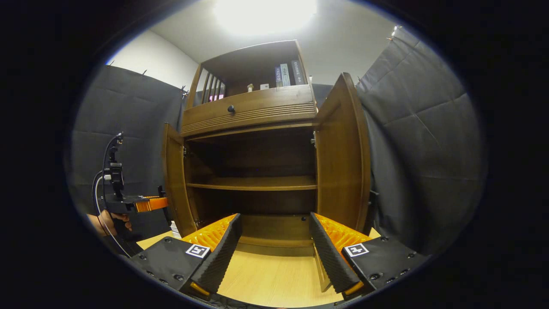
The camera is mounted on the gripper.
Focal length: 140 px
(1) The tall brown wooden shoe cabinet at (252, 128) and the spot at (185, 68): which is further from the camera?
Solution: spot at (185, 68)
(2) The spot at (328, 116) and the spot at (255, 81): which is further from the camera?
Solution: spot at (255, 81)
(3) The spot at (227, 60) and the spot at (342, 206): which is further from the camera?
Solution: spot at (227, 60)
(4) The spot at (330, 204) and the spot at (345, 239): which is further from the camera?
Solution: spot at (330, 204)
(5) How far would I have to move to get from the spot at (227, 60) to the tall brown wooden shoe cabinet at (252, 128) in a straight line, in millimeters? Roughly is fine. Just the number.
Solution: 572
